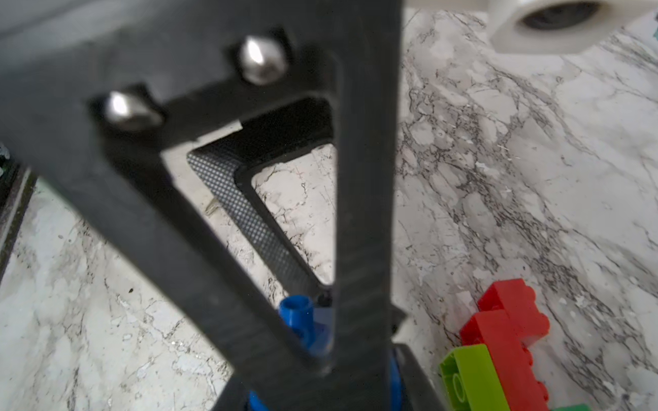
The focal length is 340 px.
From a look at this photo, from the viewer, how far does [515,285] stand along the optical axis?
22.1 cm

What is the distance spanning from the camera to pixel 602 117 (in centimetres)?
35.5

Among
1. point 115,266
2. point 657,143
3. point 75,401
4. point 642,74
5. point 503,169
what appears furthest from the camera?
point 642,74

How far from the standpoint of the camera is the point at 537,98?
0.37 metres

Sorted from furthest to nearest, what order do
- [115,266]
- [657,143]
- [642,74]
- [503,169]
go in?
[642,74]
[657,143]
[503,169]
[115,266]

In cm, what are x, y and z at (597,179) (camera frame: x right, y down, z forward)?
(23.7, -2.2, 30.9)

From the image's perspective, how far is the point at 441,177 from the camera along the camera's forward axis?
1.006ft

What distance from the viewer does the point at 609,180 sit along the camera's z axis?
30.8 centimetres

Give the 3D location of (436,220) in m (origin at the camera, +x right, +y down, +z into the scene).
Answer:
(0.086, 0.010, 0.282)

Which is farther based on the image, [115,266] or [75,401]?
[115,266]

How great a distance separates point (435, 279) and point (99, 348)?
0.757 feet

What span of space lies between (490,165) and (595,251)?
98 millimetres

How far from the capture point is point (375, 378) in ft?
0.20

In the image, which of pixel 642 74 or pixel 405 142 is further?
pixel 642 74

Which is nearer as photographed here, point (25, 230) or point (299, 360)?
point (299, 360)

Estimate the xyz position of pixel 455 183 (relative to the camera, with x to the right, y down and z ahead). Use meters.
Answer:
(0.110, -0.019, 0.303)

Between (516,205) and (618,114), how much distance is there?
0.595ft

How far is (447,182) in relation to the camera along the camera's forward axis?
0.30m

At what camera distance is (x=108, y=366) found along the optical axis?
22.0 centimetres

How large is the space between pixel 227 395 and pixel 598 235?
0.31 m

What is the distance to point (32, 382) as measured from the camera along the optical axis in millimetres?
214

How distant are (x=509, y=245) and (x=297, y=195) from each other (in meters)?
0.17

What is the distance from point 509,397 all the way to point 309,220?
163mm
